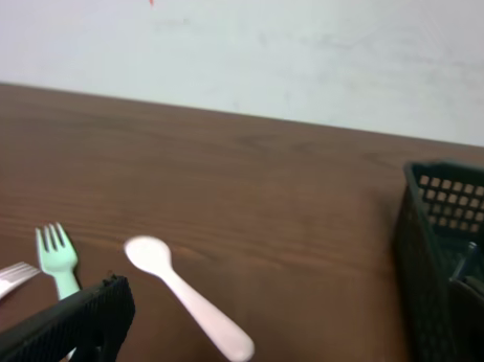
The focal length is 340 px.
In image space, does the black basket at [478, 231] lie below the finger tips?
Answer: No
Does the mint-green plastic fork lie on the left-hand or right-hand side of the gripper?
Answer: Left
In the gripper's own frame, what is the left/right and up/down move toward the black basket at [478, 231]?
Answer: Right 8.3 inches; down 5.9 inches
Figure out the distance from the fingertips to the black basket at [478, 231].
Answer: 13.8 inches
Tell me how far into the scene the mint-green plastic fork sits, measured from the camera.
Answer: 11.5 inches
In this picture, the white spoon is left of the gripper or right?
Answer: Left
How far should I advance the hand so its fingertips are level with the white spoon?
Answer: 7.0 inches
